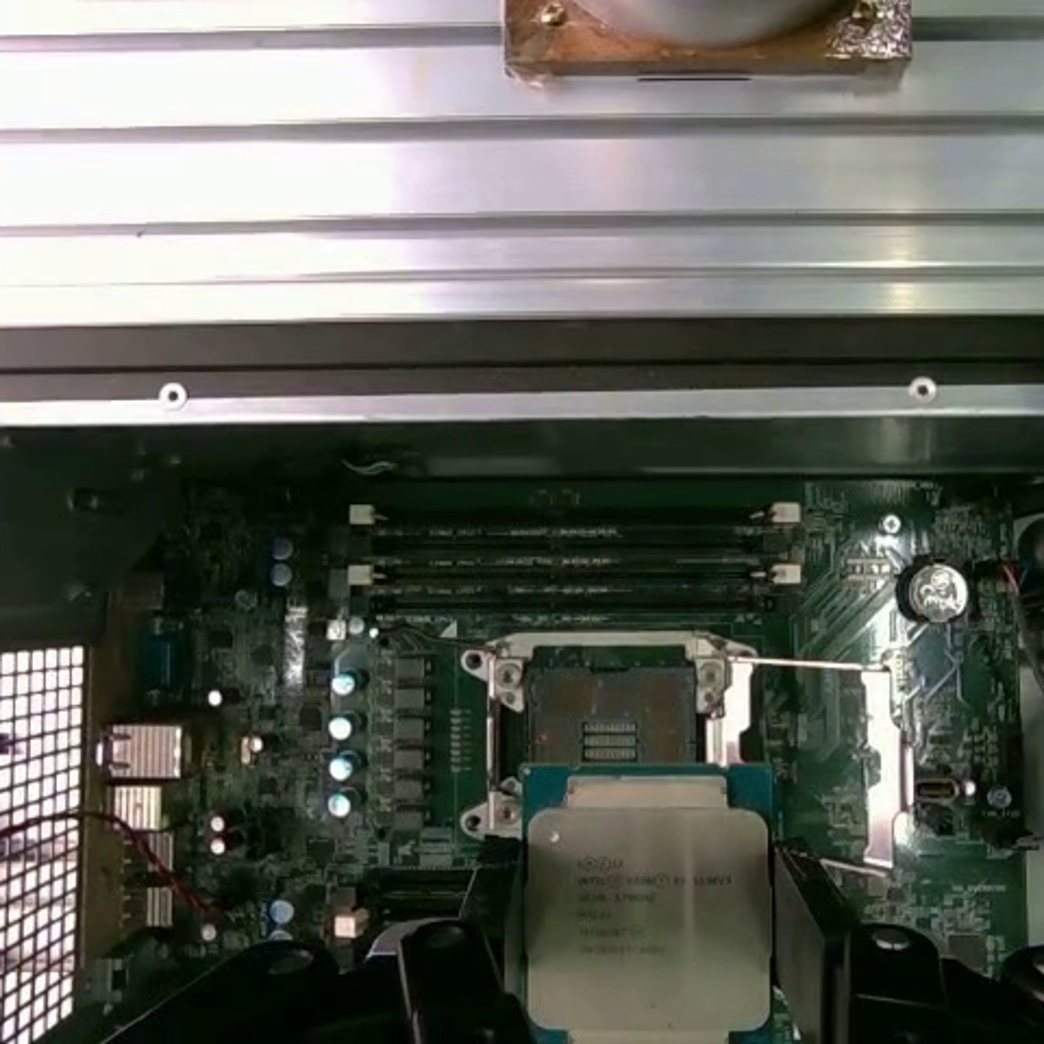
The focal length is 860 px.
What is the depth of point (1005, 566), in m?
0.291
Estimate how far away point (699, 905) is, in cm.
14.2
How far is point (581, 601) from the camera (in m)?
0.301
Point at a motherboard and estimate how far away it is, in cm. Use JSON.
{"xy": [368, 651], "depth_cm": 30.2}
